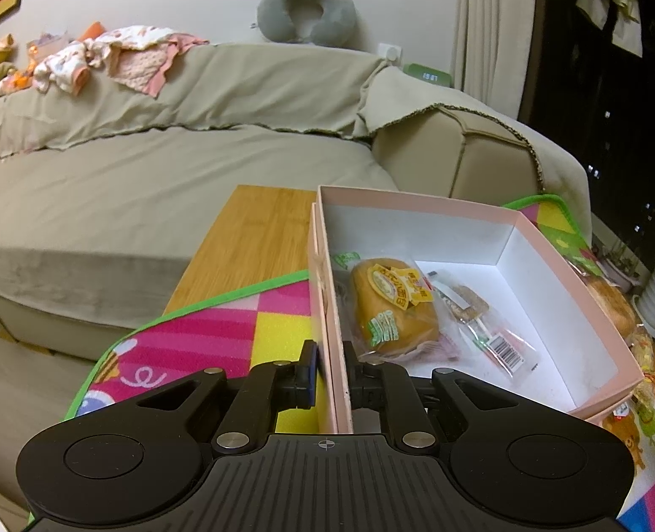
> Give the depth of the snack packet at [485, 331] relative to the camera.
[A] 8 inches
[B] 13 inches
A
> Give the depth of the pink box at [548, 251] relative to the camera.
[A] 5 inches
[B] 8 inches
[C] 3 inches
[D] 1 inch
B
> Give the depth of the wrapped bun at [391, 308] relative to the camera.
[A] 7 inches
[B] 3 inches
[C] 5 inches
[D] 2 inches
A
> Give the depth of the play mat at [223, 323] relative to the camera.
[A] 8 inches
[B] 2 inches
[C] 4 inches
A
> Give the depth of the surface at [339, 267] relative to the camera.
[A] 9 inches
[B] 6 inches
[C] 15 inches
A
